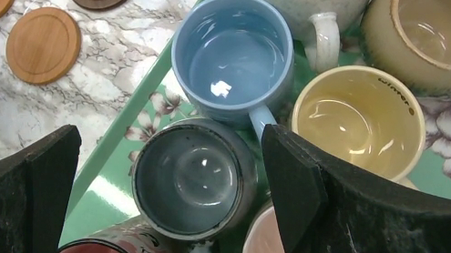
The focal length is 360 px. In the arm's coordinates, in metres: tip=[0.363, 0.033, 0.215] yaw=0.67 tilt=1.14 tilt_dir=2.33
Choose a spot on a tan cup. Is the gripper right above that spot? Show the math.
Tan cup: pixel (418, 25)
Going straight down, the gripper lands at: (216, 156)
Offset right in the image ~ 0.183 m
Offset up in the image ~ 0.107 m
Image right, in the arm's axes = (cos(yaw), sin(yaw)) = (cos(0.67), sin(0.67)) = (0.784, 0.621)
Image up, in the arm's axes = (-sin(yaw), cos(yaw)) = (-0.621, 0.784)
Move = offset right * image right + offset up * image up = 0.183 * (0.784, 0.621) + 0.107 * (-0.621, 0.784) = (0.077, 0.198) m
Target = tip + move = (0.363, 0.033) + (0.077, 0.198) = (0.440, 0.231) m
Distance to move = sqrt(0.077**2 + 0.198**2) = 0.212 m
Lined up (within 0.02 m)? 0.212 >= 0.02, so no
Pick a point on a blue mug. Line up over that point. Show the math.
Blue mug: pixel (232, 51)
Going straight down, the gripper lands at: (216, 156)
Offset right in the image ~ 0.019 m
Offset up in the image ~ 0.100 m
Image right, in the arm's axes = (cos(yaw), sin(yaw)) = (cos(0.67), sin(0.67)) = (0.784, 0.621)
Image up, in the arm's axes = (-sin(yaw), cos(yaw)) = (-0.621, 0.784)
Move = offset right * image right + offset up * image up = 0.019 * (0.784, 0.621) + 0.100 * (-0.621, 0.784) = (-0.047, 0.090) m
Target = tip + move = (0.363, 0.033) + (-0.047, 0.090) = (0.316, 0.123) m
Distance to move = sqrt((-0.047)**2 + 0.090**2) = 0.102 m
Already lined up (within 0.02 m)? 0.102 >= 0.02, so no
